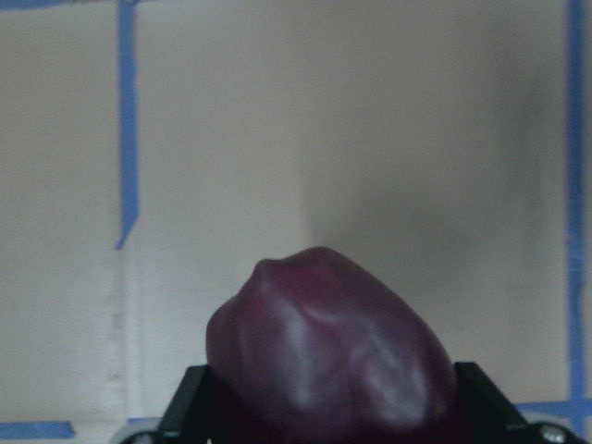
Q1. I want to know how far the spot at 343,185 is from the camera. Give it in centimetres. Tell me briefly.
A1. Somewhere near 23.2 centimeters.

Q2. How far off is the spot at 367,162 from whoever took this picture in centimetres? Answer in a sentence.
A2. That's 23.2 centimeters.

Q3. How much distance separates the camera from the spot at 457,65 in centimetres? Answer in a sentence.
A3. It's 23.0 centimeters away.

Q4. Looking at this photo, what's the depth of the spot at 570,412 in centimetres? Answer in a sentence.
A4. That's 23.4 centimeters.

Q5. How far is the spot at 570,412 away from the spot at 367,162 in centimetres? Answer in a sentence.
A5. The distance is about 17.8 centimeters.

Q6. What is the depth value of the spot at 139,57 in centimetres? Tell me briefly.
A6. 23.2 centimeters, roughly.

Q7. From where this photo was taken, how far away is the spot at 561,237 in centimetres? Tell me briefly.
A7. Close to 23.2 centimeters.

Q8. How much distance separates the camera from the spot at 538,234 in centimetres? Answer in a sentence.
A8. The spot at 538,234 sits about 23.2 centimeters away.

